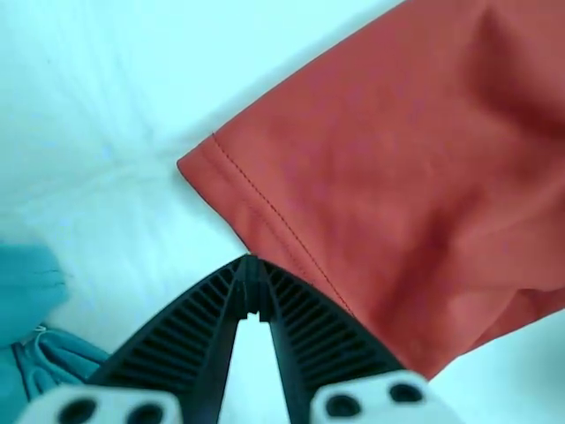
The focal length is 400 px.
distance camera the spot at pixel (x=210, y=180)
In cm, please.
Approx. 16.5 centimeters.
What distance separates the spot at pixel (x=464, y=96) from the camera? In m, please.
Approx. 0.156 meters.
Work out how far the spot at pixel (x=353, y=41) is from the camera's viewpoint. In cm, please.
Approx. 15.1 centimeters.
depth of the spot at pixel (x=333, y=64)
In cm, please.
Approx. 15.3 centimeters.
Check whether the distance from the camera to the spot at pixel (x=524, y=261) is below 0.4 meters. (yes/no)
Yes.
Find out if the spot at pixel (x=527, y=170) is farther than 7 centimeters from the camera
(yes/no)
Yes.
